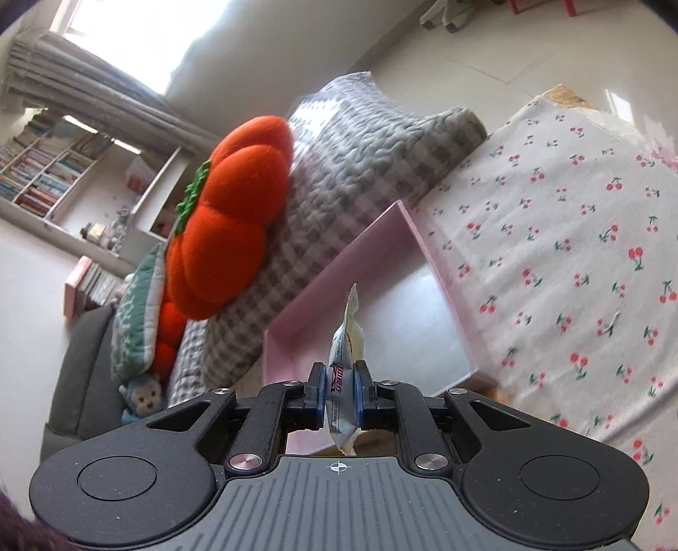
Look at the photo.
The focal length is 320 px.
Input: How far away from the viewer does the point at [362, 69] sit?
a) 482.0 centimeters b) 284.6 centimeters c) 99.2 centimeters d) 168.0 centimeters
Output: d
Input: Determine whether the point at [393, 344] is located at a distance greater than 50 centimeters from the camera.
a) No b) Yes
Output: a
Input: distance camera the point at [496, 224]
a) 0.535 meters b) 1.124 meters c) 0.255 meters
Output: c
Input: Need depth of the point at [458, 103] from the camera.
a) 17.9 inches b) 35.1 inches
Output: b
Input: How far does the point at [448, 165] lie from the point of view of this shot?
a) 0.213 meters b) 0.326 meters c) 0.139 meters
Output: b
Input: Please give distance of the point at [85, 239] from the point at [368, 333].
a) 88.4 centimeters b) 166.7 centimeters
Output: b
